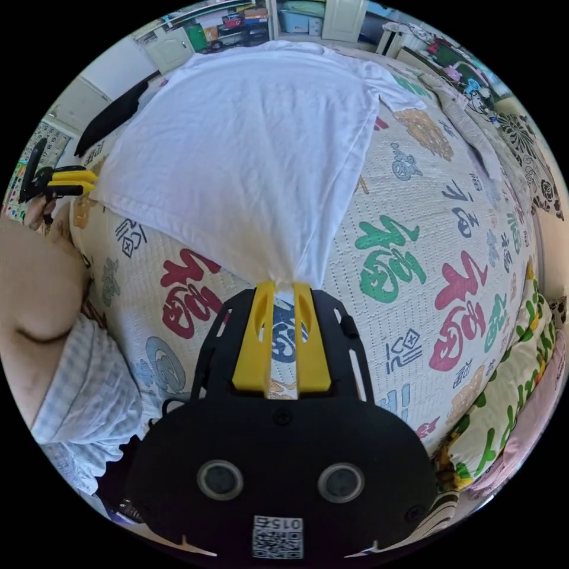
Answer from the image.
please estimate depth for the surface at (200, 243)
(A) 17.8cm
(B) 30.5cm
(A) 17.8cm
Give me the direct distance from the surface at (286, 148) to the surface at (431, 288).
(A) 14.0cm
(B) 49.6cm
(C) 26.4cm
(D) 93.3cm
(C) 26.4cm
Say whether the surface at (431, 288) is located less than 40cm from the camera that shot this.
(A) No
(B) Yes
(B) Yes
